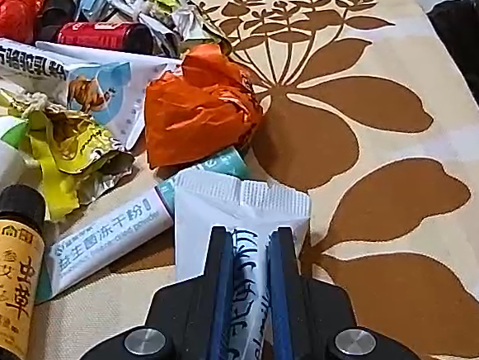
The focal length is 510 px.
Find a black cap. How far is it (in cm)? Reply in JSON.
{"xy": [19, 202], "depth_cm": 16.8}
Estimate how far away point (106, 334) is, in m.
0.144
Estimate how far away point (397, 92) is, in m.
0.220
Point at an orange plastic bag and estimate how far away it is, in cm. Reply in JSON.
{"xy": [202, 109], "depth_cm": 17.4}
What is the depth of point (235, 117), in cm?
17.8
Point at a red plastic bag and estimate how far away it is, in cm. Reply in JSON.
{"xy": [10, 8], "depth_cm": 26.3}
